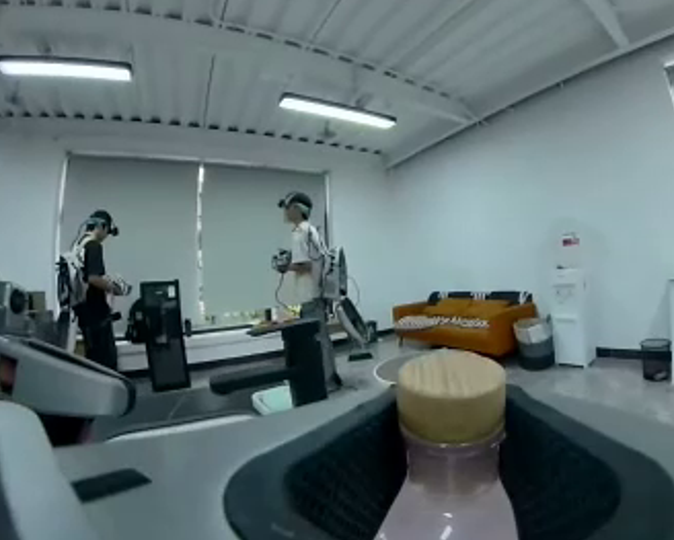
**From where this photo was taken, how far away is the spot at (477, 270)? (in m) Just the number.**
3.49

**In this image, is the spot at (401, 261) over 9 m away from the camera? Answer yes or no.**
no

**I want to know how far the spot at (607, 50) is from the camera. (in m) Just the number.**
1.54

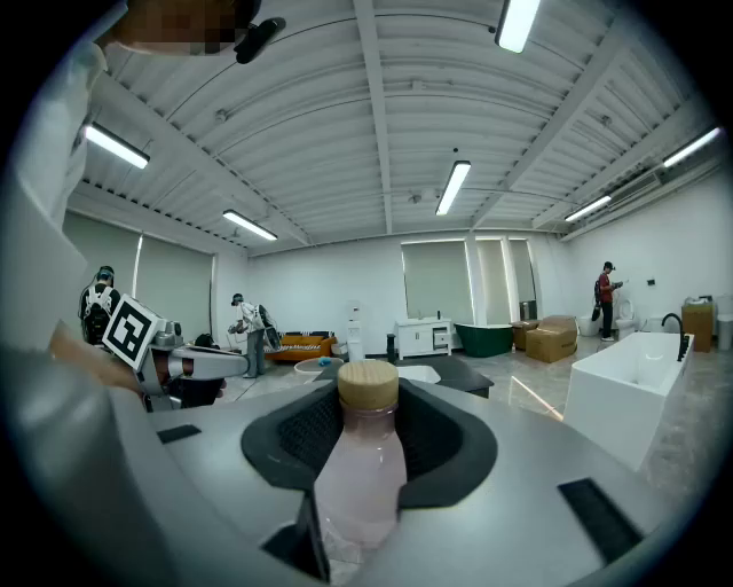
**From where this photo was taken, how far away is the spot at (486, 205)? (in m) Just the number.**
2.73

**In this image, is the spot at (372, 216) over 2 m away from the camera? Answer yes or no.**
yes

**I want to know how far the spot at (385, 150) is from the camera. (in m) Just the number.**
1.53

